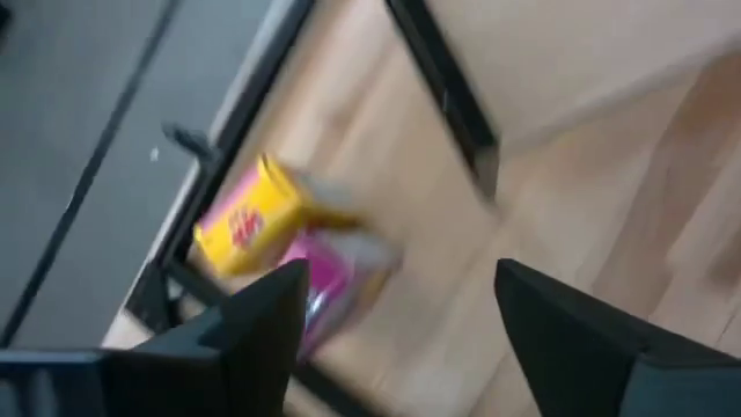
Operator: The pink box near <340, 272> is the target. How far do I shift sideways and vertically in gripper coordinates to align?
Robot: left by 1.1 inches, down by 2.0 inches
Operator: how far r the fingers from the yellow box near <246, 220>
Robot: 5.9 inches
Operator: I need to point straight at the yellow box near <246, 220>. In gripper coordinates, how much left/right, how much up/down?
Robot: left by 3.5 inches, down by 1.1 inches
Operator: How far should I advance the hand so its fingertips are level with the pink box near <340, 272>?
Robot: 3.7 inches
